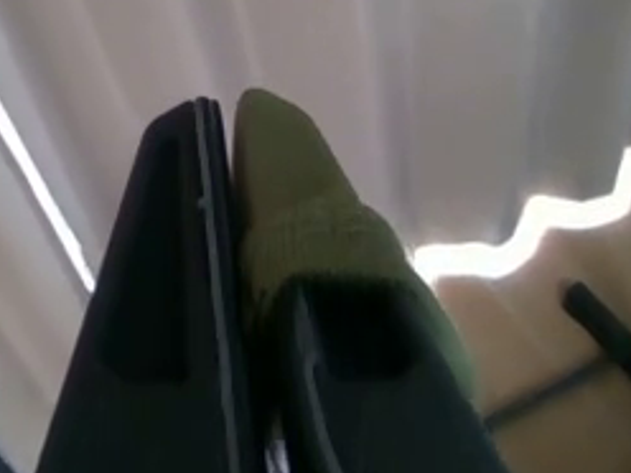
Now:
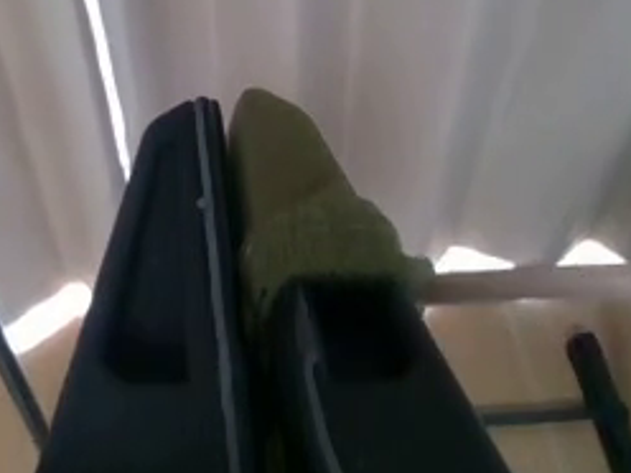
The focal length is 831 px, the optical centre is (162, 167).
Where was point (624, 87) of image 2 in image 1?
[516, 43]
